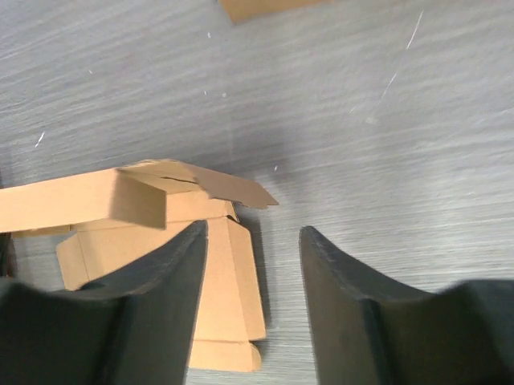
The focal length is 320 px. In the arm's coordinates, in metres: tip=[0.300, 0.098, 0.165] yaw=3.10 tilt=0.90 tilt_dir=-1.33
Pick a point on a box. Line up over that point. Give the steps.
Box: at (122, 212)
Where the gripper would land: (309, 207)
Gap right in the image ≈ -0.070 m
Gap up in the image ≈ 0.006 m
Image right, in the arm's axes = (cos(yaw), sin(yaw)) = (cos(3.10), sin(3.10)) = (-0.999, 0.042)
Image up, in the arm's axes = (-sin(yaw), cos(yaw)) = (-0.042, -0.999)
Move = gap right × image right + gap up × image up = -0.070 × (-0.999, 0.042) + 0.006 × (-0.042, -0.999) = (0.070, -0.009) m
New position = tip + move = (0.300, 0.098) + (0.070, -0.009) = (0.370, 0.089) m
Distance to move = √(0.070² + (-0.009)²) = 0.071 m
Already lined up (within 0.02 m)? 0.071 ≥ 0.02, so no
